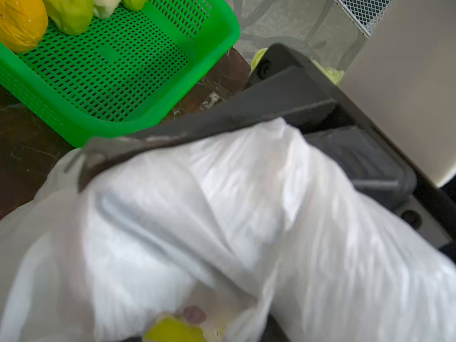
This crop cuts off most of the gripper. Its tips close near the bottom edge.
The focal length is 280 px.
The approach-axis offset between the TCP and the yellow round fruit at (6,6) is 27.6 centimetres.
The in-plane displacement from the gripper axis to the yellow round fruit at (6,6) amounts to 20.4 centimetres left and 10.4 centimetres up.
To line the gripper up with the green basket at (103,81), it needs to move 13.4 centimetres left.
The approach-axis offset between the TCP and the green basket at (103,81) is 34.0 centimetres.
